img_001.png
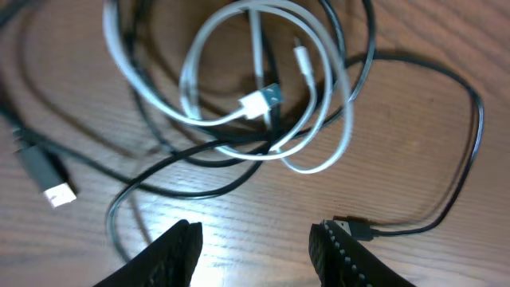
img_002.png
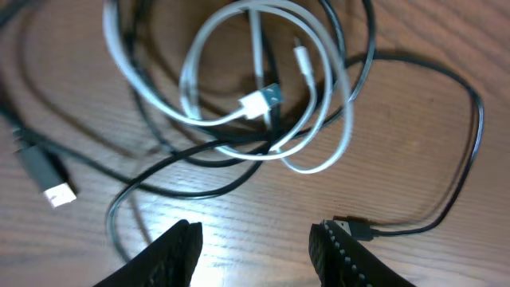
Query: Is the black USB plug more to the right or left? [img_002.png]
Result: Left
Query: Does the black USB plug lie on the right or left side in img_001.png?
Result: Left
